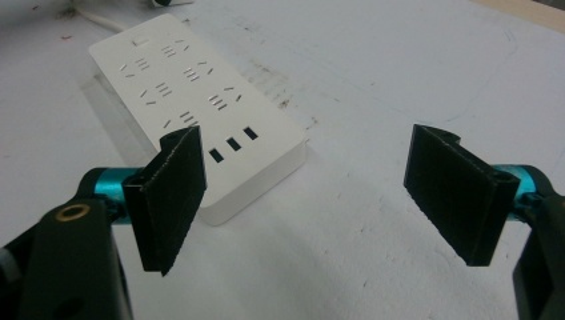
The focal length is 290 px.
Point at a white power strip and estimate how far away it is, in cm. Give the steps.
Location: (181, 90)
Edges: (150, 139), (240, 77)
Apparent span = √((240 - 150)² + (139 - 77)²) = 109 px
Physical span ≈ 8.3 cm
Distance = focal length · physical span / apparent span = 290 · 8.3 / 109 = 22.1 cm
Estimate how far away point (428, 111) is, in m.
0.241
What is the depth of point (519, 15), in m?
0.311
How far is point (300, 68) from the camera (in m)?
0.280
